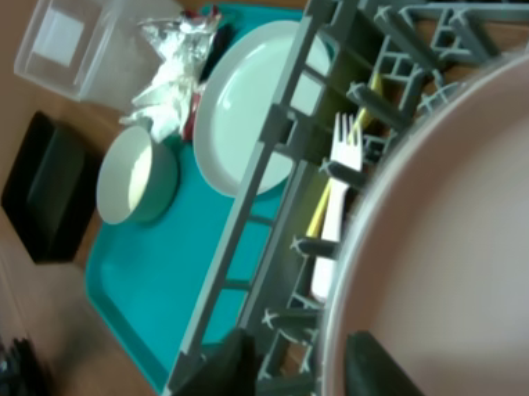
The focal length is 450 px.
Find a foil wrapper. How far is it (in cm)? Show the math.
Position in the image: (180, 36)
Opposite edges: (150, 130), (180, 16)
Span in the image = sqrt((180 - 150)^2 + (130 - 16)^2) = 118 px
Real span ≈ 14.2 cm
Distance = focal length * real span / span in the image = 450 * 14.2 / 118 = 54.2 cm
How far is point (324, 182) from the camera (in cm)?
35.9
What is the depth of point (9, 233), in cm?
85.6
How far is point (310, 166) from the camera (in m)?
0.348
